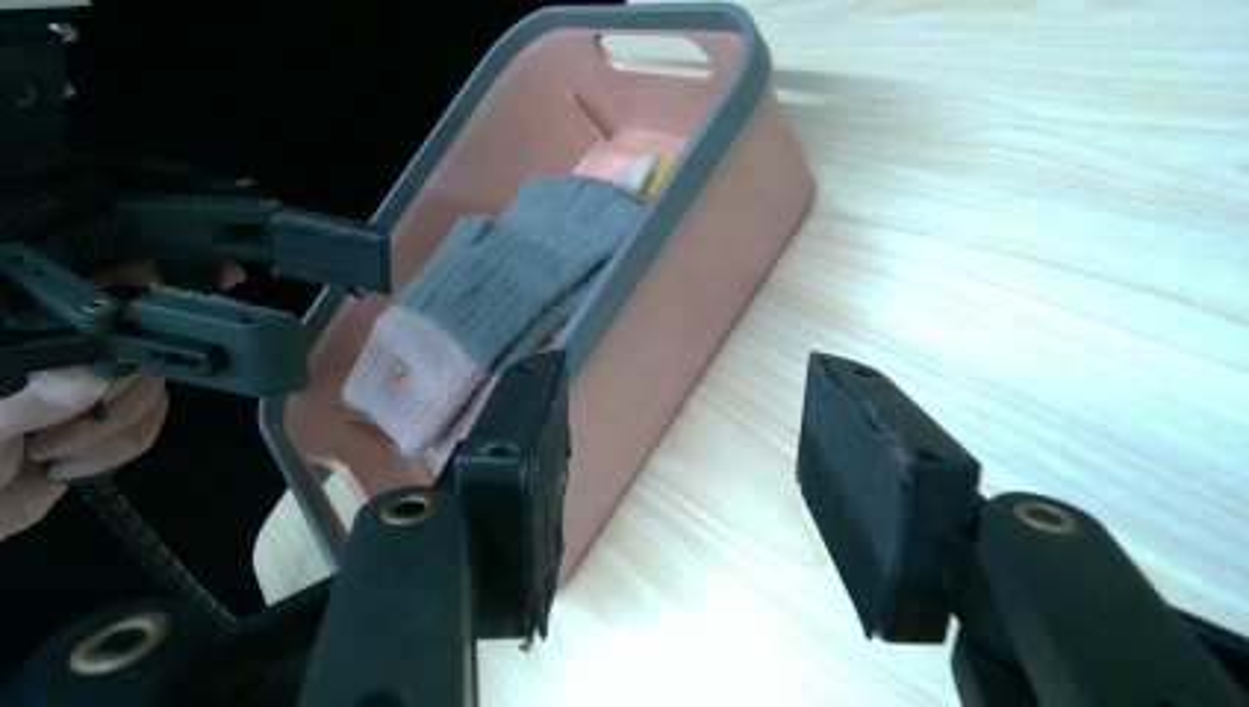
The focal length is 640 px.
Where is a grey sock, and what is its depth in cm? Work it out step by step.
Pixel: (508, 301)
Edge pixels: (378, 423), (593, 180)
Span in pixels = √((593 − 378)² + (423 − 180)²) = 324 px
Physical span ≈ 15.0 cm
Depth = focal length × physical span / span in pixels = 640 × 15.0 / 324 = 29.6 cm
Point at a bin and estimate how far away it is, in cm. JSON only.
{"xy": [673, 328], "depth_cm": 26.0}
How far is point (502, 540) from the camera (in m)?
0.067
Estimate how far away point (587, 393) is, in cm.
23.9
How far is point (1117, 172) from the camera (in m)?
0.227
